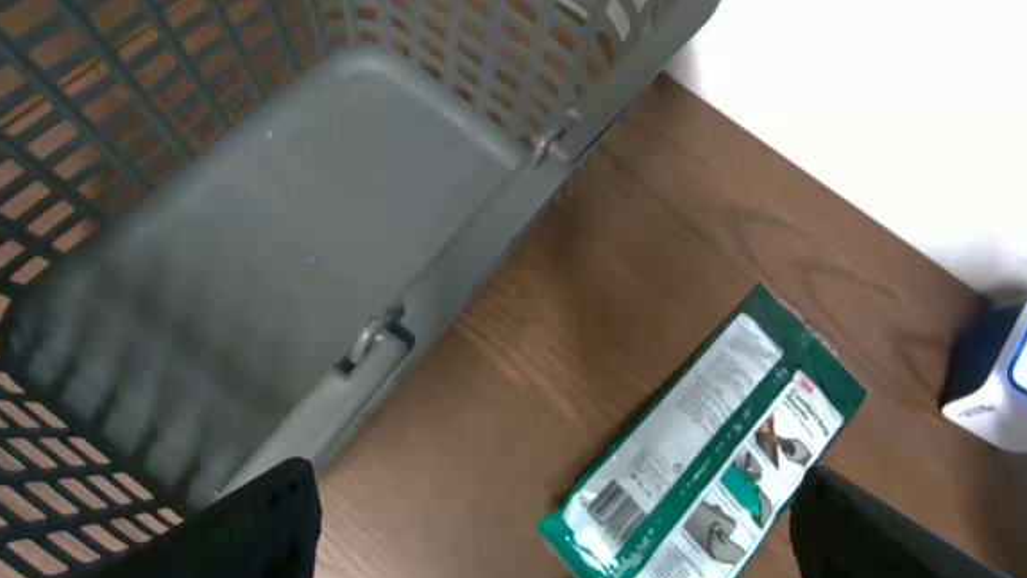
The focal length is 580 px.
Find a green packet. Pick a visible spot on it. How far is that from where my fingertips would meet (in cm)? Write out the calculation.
Where the fingertips would meet: at (556, 498), depth ≈ 9.5 cm
Green packet: at (655, 532), depth ≈ 42.2 cm
Ahead = object depth - fingertip depth = 42.2 - 9.5 = 32.7 cm
Right of the fingertips ≈ 6.9 cm
Down from the fingertips ≈ 14.1 cm
Straight-line distance = √(ahead² + right² + down²) = √(32.7² + 6.9² + 14.1²) = 36.3 cm
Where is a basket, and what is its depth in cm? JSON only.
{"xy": [281, 231], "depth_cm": 46.6}
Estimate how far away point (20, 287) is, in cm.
40.1
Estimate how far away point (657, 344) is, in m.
0.505
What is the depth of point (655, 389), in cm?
49.2
